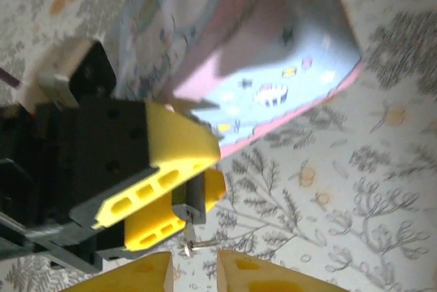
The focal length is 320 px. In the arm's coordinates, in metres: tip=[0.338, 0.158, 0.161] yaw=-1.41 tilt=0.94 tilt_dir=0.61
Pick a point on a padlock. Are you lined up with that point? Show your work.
Padlock: at (190, 197)
Where the gripper would land if lowered straight down: (306, 267)
Gap right in the image: about -0.025 m
Gap up in the image: about 0.031 m
Image right, in the arm's axes = (cos(yaw), sin(yaw)) = (cos(-1.41), sin(-1.41)) = (0.160, -0.987)
Image up, in the arm's axes = (-sin(yaw), cos(yaw)) = (0.987, 0.160)
Move = gap right * image right + gap up * image up = -0.025 * (0.160, -0.987) + 0.031 * (0.987, 0.160) = (0.027, 0.030) m
Target = tip + move = (0.338, 0.158) + (0.027, 0.030) = (0.365, 0.188) m
Length of the move = sqrt(0.027^2 + 0.030^2) = 0.040 m
Lined up (within 0.02 m)? 0.040 >= 0.02, so no
